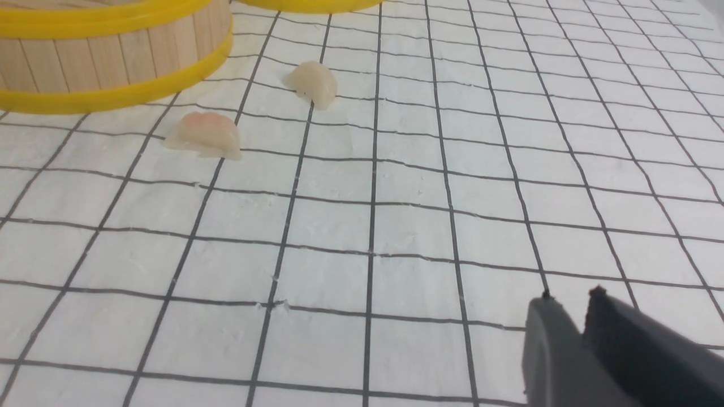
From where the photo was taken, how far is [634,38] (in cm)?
54.5

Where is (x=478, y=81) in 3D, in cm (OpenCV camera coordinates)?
(9.0, -11.2, 43.8)

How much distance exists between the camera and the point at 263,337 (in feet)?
0.772

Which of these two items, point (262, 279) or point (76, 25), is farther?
point (76, 25)

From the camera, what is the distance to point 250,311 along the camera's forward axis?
0.245 meters

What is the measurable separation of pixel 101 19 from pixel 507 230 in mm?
278

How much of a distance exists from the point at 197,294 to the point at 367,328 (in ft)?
0.275

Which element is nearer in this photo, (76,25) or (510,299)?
(510,299)

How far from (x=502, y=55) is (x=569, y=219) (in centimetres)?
22.2

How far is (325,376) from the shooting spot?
0.224m

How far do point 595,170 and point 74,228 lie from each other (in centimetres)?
32.7

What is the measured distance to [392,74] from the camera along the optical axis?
432 mm

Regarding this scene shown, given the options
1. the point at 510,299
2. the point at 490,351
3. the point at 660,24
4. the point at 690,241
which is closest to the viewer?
the point at 490,351

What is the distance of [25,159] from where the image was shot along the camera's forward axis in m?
0.305

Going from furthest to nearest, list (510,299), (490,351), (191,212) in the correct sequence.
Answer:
(191,212) → (510,299) → (490,351)

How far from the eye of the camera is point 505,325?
0.835 ft

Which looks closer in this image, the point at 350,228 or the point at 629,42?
the point at 350,228

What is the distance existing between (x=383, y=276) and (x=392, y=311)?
0.075 feet

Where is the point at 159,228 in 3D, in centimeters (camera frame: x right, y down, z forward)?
(-11.4, 0.8, 27.7)

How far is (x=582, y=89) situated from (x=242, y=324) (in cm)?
36.0

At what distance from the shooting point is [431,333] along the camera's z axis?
0.247 metres

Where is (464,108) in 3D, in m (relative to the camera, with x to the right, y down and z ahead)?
(0.072, -0.083, 0.405)

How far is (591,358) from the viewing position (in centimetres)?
8.8
